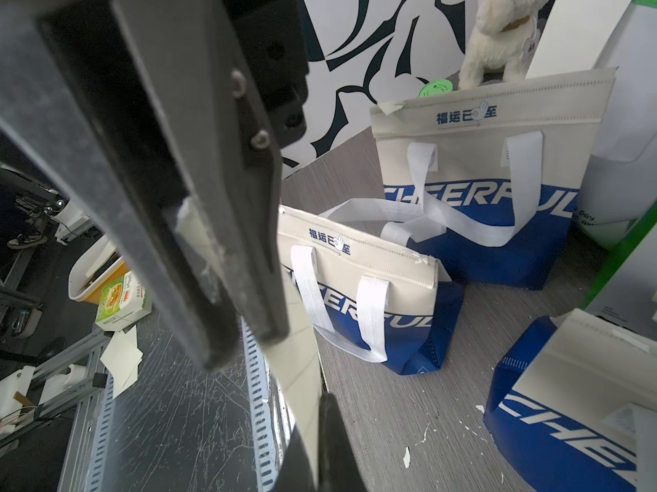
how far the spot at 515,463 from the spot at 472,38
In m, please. Estimated: 0.611 m.
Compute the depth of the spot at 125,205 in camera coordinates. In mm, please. 60 mm from the camera.
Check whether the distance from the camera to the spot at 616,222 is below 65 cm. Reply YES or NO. YES
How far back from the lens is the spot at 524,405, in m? Somewhere near 0.196 m.
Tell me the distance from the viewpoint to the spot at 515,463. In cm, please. Roughly 24.7 cm from the viewpoint.
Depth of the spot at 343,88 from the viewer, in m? Close to 0.682 m.
